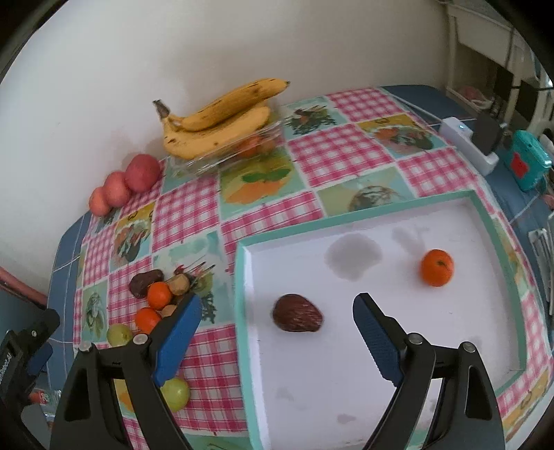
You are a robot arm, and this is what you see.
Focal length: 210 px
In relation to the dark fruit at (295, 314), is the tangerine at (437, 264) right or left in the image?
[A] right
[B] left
[A]
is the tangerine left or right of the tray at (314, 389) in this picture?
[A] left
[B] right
[B]
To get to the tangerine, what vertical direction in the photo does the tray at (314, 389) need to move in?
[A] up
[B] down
[A]
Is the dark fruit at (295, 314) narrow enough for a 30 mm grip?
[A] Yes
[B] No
[B]
